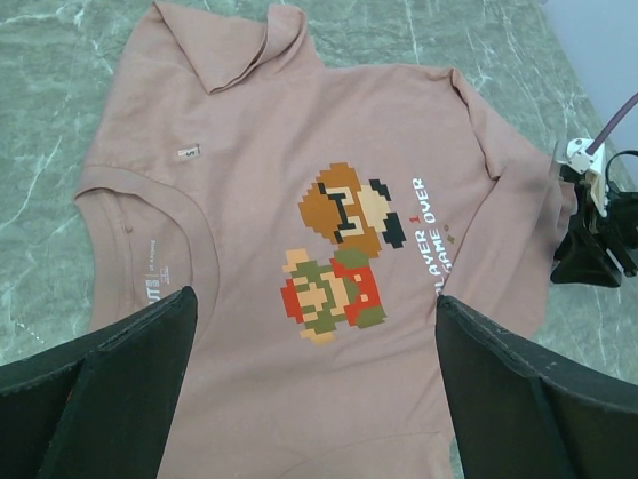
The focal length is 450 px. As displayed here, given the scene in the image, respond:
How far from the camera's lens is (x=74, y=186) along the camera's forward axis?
0.364 metres

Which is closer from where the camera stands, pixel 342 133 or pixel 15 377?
pixel 15 377

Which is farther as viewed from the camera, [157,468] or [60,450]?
[157,468]

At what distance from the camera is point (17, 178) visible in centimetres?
35.0

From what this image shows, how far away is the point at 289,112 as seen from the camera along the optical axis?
47.7 cm

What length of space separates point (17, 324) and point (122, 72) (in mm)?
239

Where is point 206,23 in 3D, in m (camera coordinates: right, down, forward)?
(-0.119, -0.229, 0.480)

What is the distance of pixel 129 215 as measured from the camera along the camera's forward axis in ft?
1.207

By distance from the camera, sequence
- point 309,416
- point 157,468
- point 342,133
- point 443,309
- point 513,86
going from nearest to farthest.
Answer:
point 157,468, point 443,309, point 309,416, point 342,133, point 513,86

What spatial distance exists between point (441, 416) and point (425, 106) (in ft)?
1.226

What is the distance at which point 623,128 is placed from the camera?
75.2 cm

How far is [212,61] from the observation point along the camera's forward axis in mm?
458

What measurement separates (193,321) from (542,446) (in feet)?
0.369

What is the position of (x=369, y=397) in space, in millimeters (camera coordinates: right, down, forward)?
(45, 140, 391)

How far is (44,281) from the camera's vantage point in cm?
32.9

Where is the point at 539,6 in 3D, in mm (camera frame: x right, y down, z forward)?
(414, -438, 830)

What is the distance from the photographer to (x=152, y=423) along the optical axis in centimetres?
11.6

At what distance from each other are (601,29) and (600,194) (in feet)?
1.671

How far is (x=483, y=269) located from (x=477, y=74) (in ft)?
1.045

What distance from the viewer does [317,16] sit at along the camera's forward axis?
0.564m

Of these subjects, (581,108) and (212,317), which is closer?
(212,317)

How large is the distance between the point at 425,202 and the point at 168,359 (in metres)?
0.423

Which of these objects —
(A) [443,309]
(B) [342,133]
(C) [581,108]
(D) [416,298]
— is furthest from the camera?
(C) [581,108]
